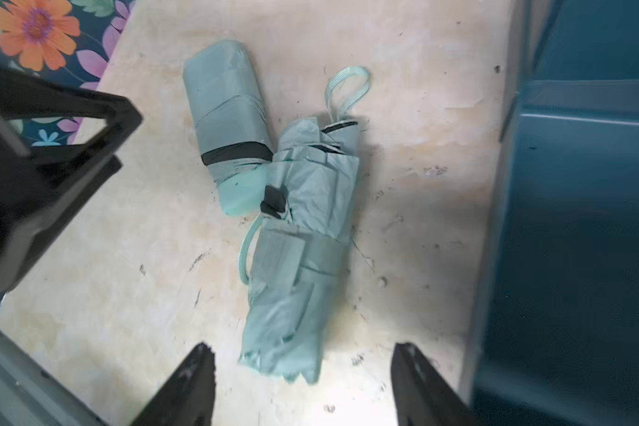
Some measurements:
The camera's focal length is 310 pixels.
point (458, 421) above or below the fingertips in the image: below
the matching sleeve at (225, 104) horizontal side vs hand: left
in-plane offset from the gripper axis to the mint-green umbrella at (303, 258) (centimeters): right: 0.6, down: 3.7
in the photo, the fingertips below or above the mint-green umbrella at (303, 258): below
